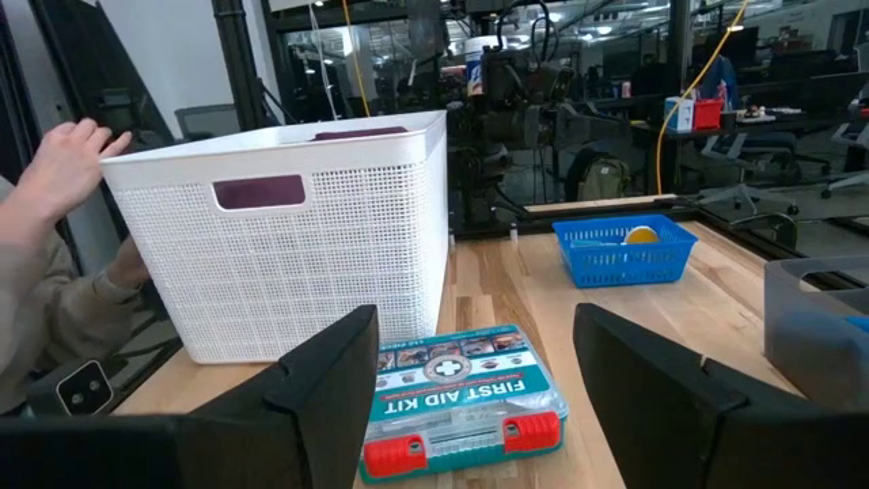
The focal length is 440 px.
**does the gripper need to shift left to line up with the white basket seen at (264, 270)
A) Yes B) No**
A

**Along the approach axis only, how far from the fingertips to the white basket seen at (264, 270)?
A) 0.40 m B) 0.57 m C) 0.82 m D) 0.28 m**
D

